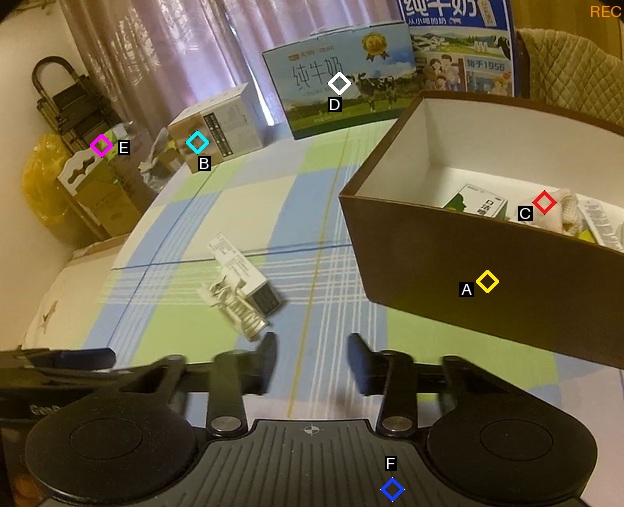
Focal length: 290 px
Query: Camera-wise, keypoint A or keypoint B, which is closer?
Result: keypoint A
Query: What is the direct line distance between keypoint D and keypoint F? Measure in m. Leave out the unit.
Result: 0.579
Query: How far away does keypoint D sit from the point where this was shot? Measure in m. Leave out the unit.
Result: 0.467
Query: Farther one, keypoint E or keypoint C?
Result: keypoint E
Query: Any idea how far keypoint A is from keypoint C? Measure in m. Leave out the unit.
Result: 0.136
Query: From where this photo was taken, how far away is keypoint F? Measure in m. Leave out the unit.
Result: 0.039
